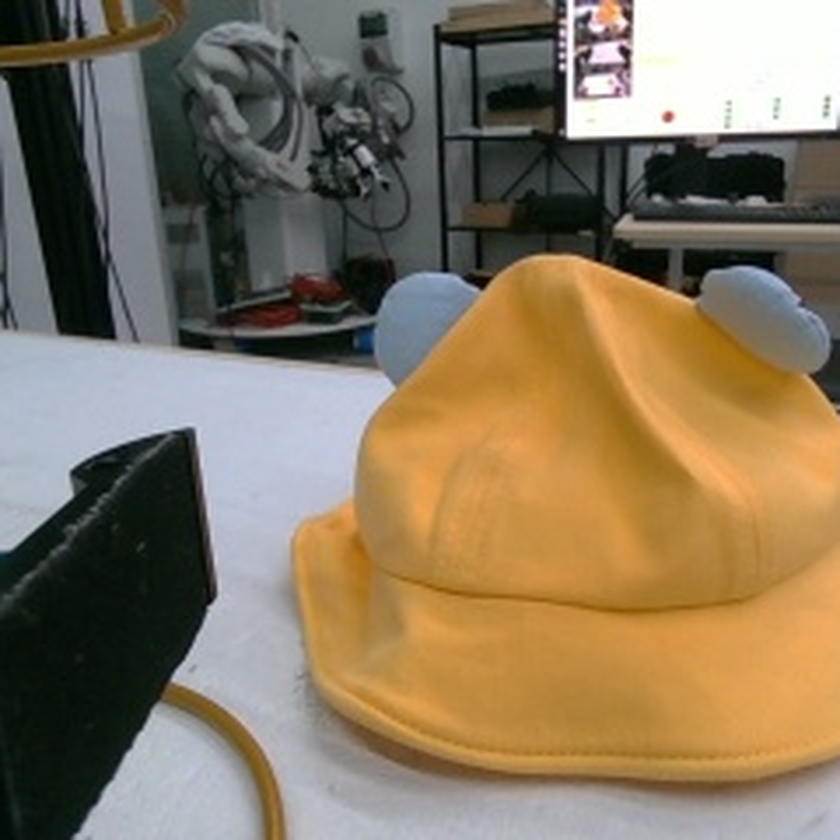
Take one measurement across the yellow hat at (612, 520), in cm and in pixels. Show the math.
True size ~ 14.9 cm
Endpoints: (600, 779), (625, 276)
Size in pixels = sqrt((625 - 600)**2 + (779 - 276)**2) = 504 px
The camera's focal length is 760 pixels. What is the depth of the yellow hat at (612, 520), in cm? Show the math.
Depth = focal length * true size / size in pixels = 760 * 14.9 / 504 = 22.5 cm
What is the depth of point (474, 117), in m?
3.43
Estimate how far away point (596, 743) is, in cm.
19.2
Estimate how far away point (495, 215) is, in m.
3.25
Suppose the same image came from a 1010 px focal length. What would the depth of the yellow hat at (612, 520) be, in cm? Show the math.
Depth = focal length * true size / size in pixels = 1010 * 14.9 / 504 = 29.9 cm
